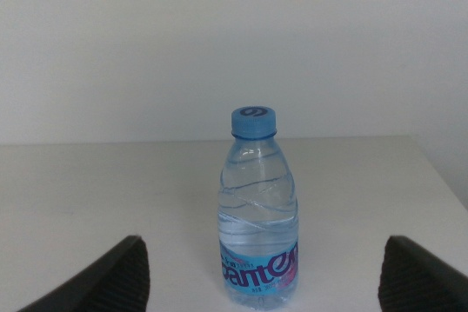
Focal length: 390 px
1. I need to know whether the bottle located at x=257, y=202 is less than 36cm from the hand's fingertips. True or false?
True
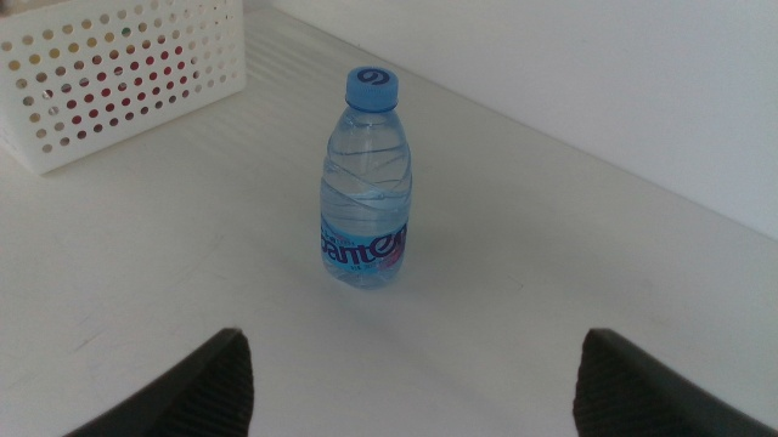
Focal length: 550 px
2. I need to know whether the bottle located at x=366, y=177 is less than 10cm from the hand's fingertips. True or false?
False
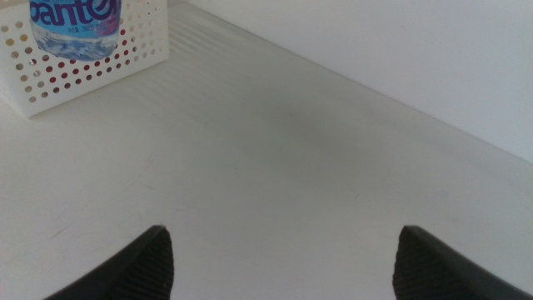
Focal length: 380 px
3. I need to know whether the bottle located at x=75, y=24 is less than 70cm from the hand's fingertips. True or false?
True
